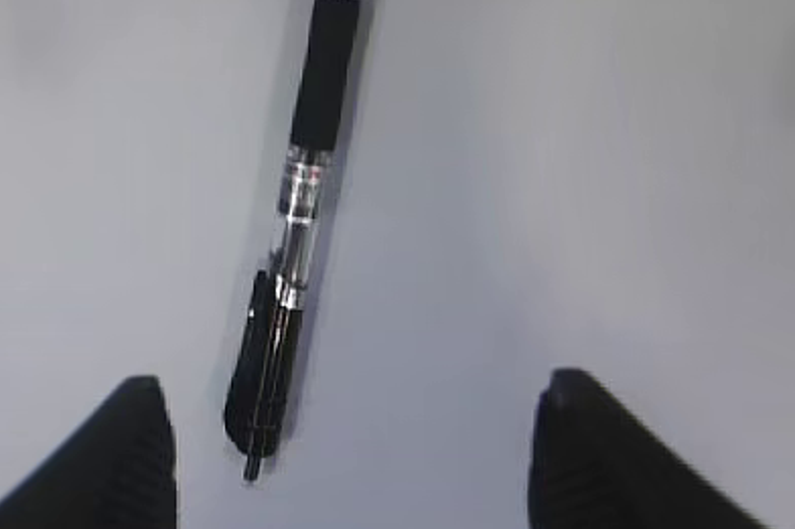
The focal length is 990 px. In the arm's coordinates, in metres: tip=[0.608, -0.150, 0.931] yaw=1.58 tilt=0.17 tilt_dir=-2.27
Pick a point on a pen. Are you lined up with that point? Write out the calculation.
Pen: at (299, 201)
Going straight down, the gripper lands at: (406, 128)
Gap right in the image ≈ -0.026 m
Gap up in the image ≈ -0.017 m
Image right, in the arm's axes = (cos(yaw), sin(yaw)) = (cos(1.58), sin(1.58)) = (-0.009, 1.000)
Image up, in the arm's axes = (-sin(yaw), cos(yaw)) = (-1.000, -0.009)
Move = gap right × image right + gap up × image up = -0.026 × (-0.009, 1.000) + (-0.017) × (-1.000, -0.009) = (0.017, -0.026) m
Goal = tip + move = (0.608, -0.150) + (0.017, -0.026) = (0.625, -0.176) m
Length of the move = √(0.017² + (-0.026)²) = 0.031 m
Lined up (within 0.02 m)? 0.031 ≥ 0.02, so no
